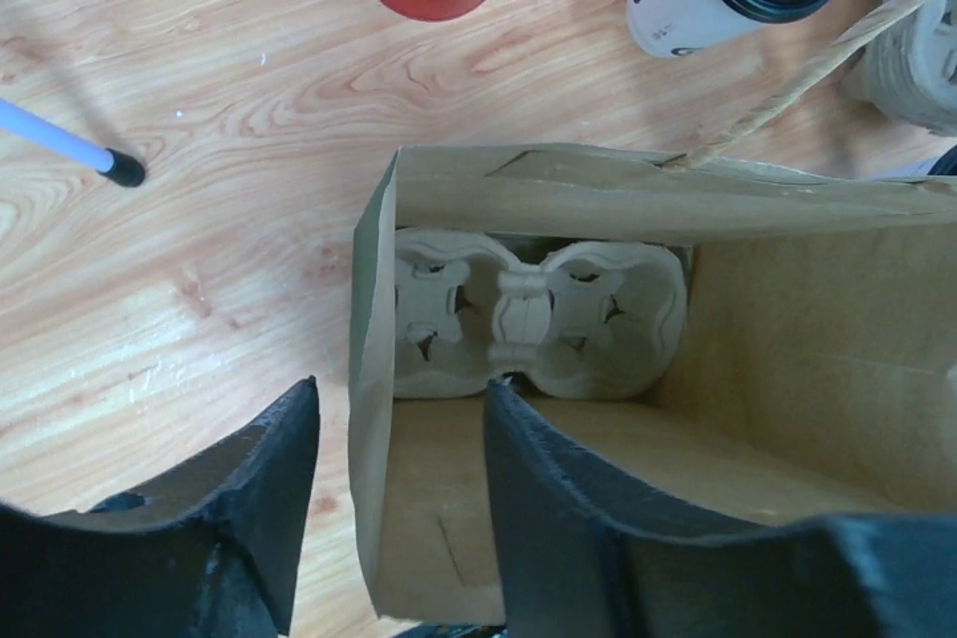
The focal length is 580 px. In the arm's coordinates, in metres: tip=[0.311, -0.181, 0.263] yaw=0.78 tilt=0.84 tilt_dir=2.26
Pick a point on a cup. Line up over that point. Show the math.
Cup: at (675, 27)
Spot straight below the gripper: (395, 382)
Gap right in the picture ≈ 0.188 m
Gap up in the picture ≈ 0.193 m
Picture right, in the arm's axes = (cos(yaw), sin(yaw)) = (cos(0.78), sin(0.78)) = (0.711, 0.703)
Picture up, in the arm's axes = (-sin(yaw), cos(yaw)) = (-0.703, 0.711)
Move = gap right × picture right + gap up × picture up = 0.188 × (0.711, 0.703) + 0.193 × (-0.703, 0.711) = (-0.002, 0.269) m
Goal = tip + move = (0.311, -0.181) + (-0.002, 0.269) = (0.309, 0.088) m
Length of the move = √((-0.002)² + 0.269²) = 0.269 m
Already lined up (within 0.02 m)? 0.269 ≥ 0.02, so no
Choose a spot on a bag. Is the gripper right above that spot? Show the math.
Bag: at (792, 422)
Spot straight below the gripper: (395, 382)
Gap right in the picture ≈ 0.200 m
Gap up in the picture ≈ -0.033 m
Picture right, in the arm's axes = (cos(yaw), sin(yaw)) = (cos(0.78), sin(0.78)) = (0.711, 0.703)
Picture up, in the arm's axes = (-sin(yaw), cos(yaw)) = (-0.703, 0.711)
Move = gap right × picture right + gap up × picture up = 0.200 × (0.711, 0.703) + (-0.033) × (-0.703, 0.711) = (0.165, 0.117) m
Goal = tip + move = (0.311, -0.181) + (0.165, 0.117) = (0.476, -0.064) m
Length of the move = √(0.165² + 0.117²) = 0.202 m
Lined up (within 0.02 m)? 0.202 ≥ 0.02, so no
